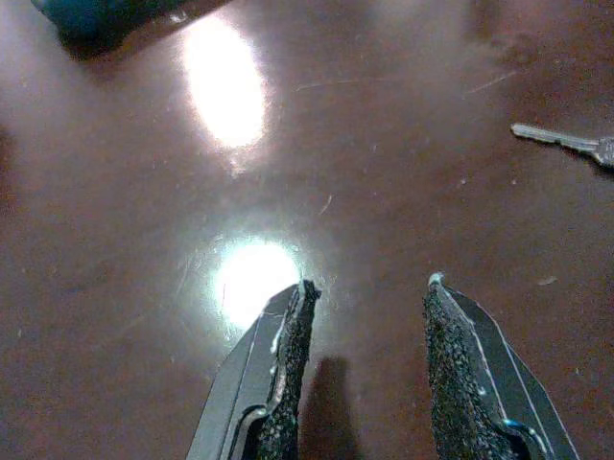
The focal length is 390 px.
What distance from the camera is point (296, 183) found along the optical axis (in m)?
0.17

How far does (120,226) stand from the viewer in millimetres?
168

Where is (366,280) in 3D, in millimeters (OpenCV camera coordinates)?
(20, 19, 139)

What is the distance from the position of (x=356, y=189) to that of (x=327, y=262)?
3.5 cm

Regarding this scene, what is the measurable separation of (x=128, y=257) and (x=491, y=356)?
0.14m

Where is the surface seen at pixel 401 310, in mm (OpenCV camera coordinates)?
(31, 27, 131)

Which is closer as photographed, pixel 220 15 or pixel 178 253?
pixel 178 253

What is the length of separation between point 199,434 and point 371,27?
0.715ft

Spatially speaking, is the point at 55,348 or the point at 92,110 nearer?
the point at 55,348

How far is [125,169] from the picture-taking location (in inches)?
7.33

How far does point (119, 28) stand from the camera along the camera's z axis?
0.841 ft

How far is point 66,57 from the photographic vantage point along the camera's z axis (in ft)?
0.81

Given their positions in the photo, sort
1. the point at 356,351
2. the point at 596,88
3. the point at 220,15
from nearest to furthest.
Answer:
the point at 356,351
the point at 596,88
the point at 220,15

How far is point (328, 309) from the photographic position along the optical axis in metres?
0.14

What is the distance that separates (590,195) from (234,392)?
0.15 meters

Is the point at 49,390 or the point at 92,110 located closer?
the point at 49,390

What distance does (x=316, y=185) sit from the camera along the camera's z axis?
16.5cm

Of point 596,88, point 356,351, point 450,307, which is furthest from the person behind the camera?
point 596,88

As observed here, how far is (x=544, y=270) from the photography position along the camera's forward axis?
0.13 metres

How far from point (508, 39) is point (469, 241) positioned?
0.397 ft

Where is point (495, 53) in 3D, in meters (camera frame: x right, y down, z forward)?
(0.092, -0.087, 0.192)

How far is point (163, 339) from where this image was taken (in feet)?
0.45

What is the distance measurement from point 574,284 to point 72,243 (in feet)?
0.63
